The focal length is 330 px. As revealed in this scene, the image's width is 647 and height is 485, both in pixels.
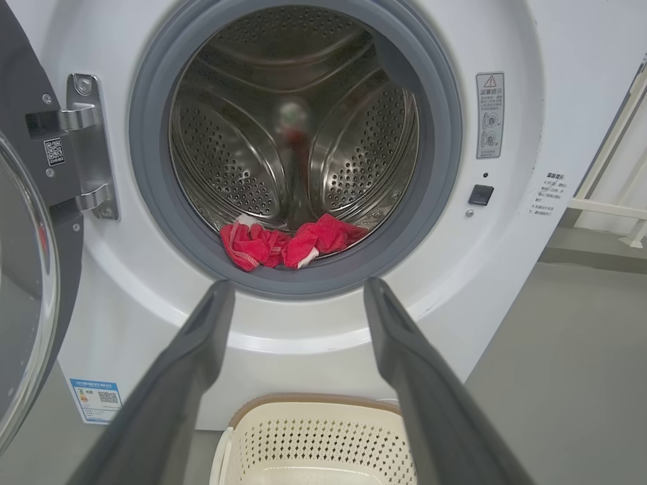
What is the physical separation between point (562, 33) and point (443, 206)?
17.9 centimetres

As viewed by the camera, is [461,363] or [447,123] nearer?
[447,123]

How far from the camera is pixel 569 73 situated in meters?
0.309

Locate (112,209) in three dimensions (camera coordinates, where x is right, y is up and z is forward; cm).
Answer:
(-22.7, 3.5, 33.6)

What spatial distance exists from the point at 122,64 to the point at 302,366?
0.409 metres

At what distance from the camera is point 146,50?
28.0cm

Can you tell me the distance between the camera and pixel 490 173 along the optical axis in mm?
368

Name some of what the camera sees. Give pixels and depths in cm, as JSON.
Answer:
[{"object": "drum", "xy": [244, 155], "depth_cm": 68.8}]

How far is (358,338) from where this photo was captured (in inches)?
17.69

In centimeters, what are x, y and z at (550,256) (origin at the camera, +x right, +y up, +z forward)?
(94.4, -6.0, 141.2)

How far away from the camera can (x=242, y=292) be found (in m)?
0.411

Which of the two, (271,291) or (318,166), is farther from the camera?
(318,166)

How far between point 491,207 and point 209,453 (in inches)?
21.54

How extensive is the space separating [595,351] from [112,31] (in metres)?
1.273

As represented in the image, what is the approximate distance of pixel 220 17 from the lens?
10.75 inches

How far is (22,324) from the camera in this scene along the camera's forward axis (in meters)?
0.196

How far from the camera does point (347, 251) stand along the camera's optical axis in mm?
448

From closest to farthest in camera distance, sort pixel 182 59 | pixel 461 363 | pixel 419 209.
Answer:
1. pixel 182 59
2. pixel 419 209
3. pixel 461 363
